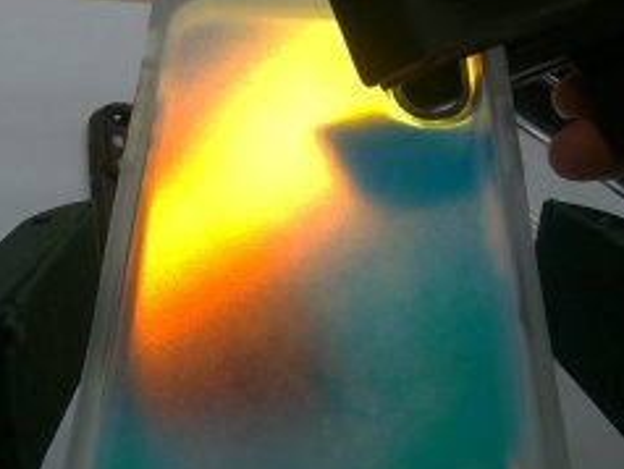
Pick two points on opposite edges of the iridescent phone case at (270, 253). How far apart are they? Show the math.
Physical size ~ 6.5 cm
Edge pixels: (108, 252), (530, 255)
Apparent size = sqrt((530 - 108)**2 + (255 - 252)**2) = 422 px
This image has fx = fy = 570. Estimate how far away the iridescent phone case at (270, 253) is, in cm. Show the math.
Depth = focal length * physical size / apparent size = 570 * 6.5 / 422 = 8.8 cm
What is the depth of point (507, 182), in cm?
8.9
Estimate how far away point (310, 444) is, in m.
0.079
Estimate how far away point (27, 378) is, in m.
0.072
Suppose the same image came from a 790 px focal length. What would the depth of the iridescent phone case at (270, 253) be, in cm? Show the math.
Depth = focal length * physical size / apparent size = 790 * 6.5 / 422 = 12.2 cm
